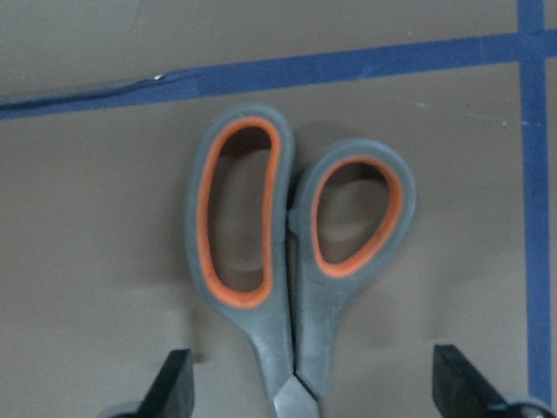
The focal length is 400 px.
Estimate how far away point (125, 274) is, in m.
0.145
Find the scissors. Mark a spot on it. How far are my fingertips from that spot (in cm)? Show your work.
Where the fingertips would meet: pixel (310, 355), depth: about 16.0 cm
Scissors: pixel (294, 365), depth: about 15.0 cm
Forward = object depth - fingertip depth = 15.0 - 16.0 = -1.0 cm
Right of the fingertips: about -0.7 cm
Down from the fingertips: about 0.0 cm
Straight-line distance = sqrt(forward^2 + right^2 + down^2) = sqrt((-1.0)^2 + (-0.7)^2 + 0.0^2) = 1.2 cm
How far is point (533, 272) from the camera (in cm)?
15.6
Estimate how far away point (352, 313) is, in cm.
15.4
